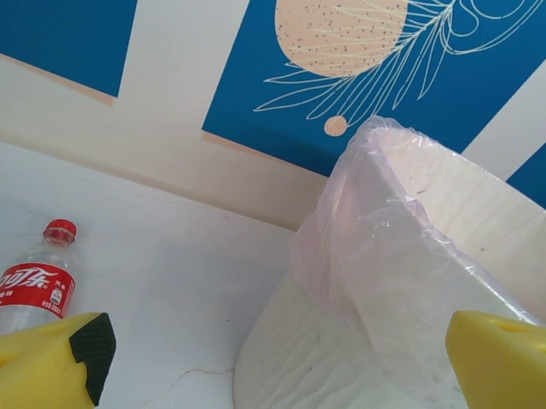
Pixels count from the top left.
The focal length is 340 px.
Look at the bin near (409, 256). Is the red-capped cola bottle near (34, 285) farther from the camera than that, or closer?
farther
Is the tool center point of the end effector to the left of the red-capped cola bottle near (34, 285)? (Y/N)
N
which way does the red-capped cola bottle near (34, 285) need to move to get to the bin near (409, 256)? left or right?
right
